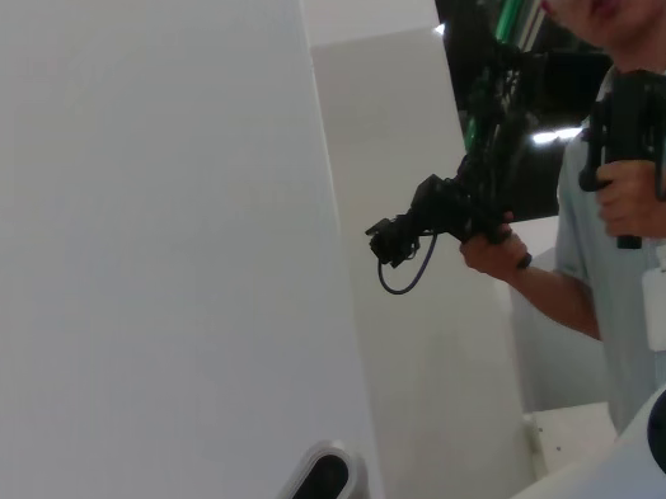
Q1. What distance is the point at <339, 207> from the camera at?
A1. The camera is 76 in from the point at <339, 207>.

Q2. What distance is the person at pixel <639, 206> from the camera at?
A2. The camera is 35 in from the person at pixel <639, 206>.

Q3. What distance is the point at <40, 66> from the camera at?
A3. The camera is 34 in from the point at <40, 66>.

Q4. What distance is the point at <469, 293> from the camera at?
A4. The camera is 73 in from the point at <469, 293>.

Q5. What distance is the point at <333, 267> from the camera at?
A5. The camera is 32 in from the point at <333, 267>.

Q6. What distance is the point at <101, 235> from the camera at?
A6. The camera is 32 in from the point at <101, 235>.

